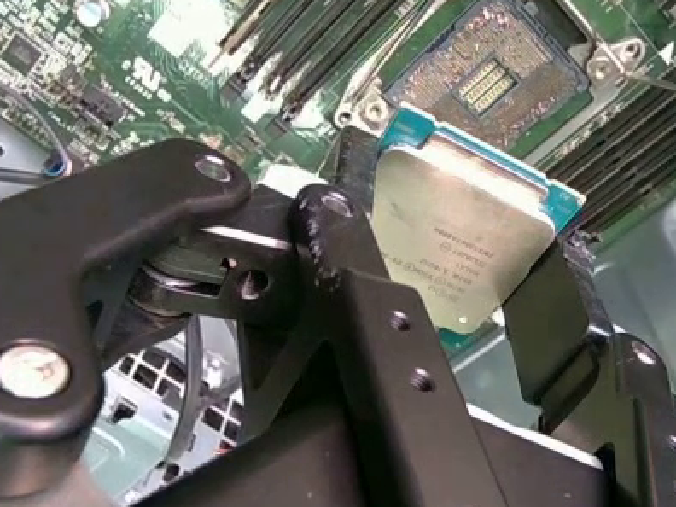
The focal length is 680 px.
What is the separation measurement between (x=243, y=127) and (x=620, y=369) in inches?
7.67

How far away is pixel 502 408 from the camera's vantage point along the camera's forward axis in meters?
0.28

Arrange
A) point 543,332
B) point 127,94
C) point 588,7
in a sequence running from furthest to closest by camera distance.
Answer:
1. point 127,94
2. point 588,7
3. point 543,332

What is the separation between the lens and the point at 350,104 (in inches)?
10.09

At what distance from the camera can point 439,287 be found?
0.15 m

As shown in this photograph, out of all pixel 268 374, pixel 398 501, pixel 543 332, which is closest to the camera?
pixel 398 501

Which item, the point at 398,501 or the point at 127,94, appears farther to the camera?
the point at 127,94

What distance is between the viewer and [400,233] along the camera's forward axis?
5.76 inches

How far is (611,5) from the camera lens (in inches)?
8.98

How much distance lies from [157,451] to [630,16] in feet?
0.76

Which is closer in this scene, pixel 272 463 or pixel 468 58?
pixel 272 463

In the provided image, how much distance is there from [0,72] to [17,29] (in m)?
0.02

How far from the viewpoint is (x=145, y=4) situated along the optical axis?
0.25m

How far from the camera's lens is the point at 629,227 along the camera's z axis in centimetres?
27.5

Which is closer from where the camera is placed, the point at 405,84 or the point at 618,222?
the point at 405,84

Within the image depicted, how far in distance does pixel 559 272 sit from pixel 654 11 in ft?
0.47

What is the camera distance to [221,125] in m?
0.27

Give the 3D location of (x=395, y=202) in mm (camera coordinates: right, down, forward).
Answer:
(12, -11, 142)

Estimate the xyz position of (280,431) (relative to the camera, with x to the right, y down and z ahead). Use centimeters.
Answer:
(-0.6, 1.9, 7.4)

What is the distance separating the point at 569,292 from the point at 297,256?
0.188ft

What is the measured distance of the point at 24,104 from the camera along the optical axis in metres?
0.26

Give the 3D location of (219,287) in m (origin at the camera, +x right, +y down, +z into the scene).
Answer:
(-0.019, 0.005, 0.109)

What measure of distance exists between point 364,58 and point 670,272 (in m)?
0.14
